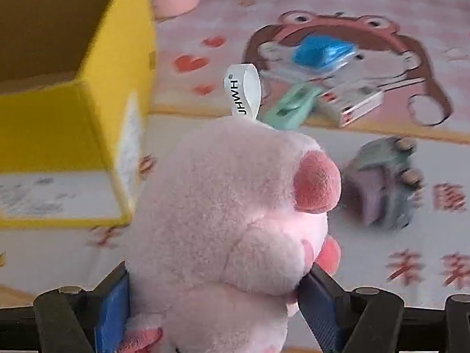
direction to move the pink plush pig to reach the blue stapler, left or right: right
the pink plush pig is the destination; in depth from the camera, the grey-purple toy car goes closer
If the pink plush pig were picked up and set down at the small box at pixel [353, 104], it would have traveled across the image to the right.
